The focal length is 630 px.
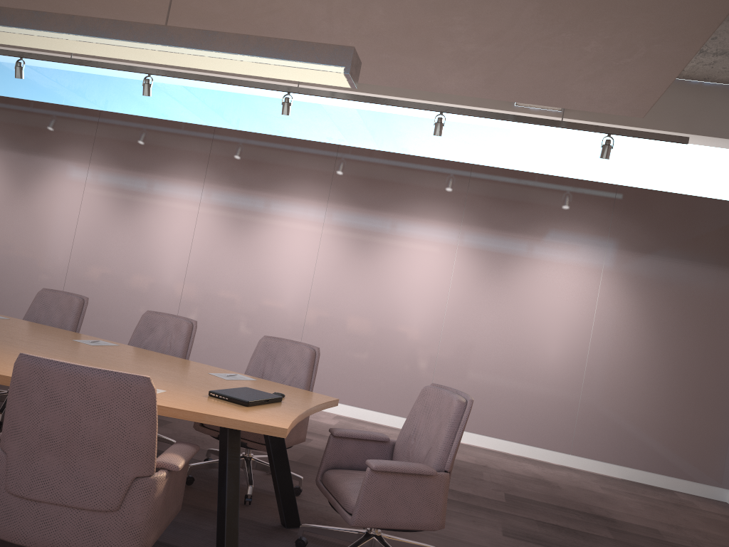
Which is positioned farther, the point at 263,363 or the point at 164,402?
the point at 263,363

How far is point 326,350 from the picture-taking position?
7.19 m

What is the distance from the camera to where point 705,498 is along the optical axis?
20.9 ft

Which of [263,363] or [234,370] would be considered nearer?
[263,363]

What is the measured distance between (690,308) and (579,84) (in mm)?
3289

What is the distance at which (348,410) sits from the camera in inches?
280

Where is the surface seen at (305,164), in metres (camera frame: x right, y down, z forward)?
(-0.69, -1.28, 7.39)

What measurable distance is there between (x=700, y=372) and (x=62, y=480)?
247 inches

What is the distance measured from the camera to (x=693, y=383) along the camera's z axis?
6490 mm

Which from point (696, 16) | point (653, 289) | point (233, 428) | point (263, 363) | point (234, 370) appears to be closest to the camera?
point (233, 428)

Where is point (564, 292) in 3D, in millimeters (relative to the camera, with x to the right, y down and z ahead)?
(2151, 203, 6777)

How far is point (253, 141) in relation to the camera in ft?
24.7

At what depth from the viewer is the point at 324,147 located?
736cm

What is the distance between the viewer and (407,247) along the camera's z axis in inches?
280

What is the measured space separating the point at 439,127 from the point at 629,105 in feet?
5.67

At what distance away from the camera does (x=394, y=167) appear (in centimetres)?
720

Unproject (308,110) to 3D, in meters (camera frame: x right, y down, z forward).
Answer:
(-0.69, -2.00, 7.78)

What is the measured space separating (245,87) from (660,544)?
6559 mm

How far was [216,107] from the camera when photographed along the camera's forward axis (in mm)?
7995

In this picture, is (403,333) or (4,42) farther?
(403,333)

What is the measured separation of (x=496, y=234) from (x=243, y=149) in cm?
314

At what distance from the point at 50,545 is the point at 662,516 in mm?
4964

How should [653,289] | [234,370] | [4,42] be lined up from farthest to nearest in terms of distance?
[234,370] > [653,289] > [4,42]
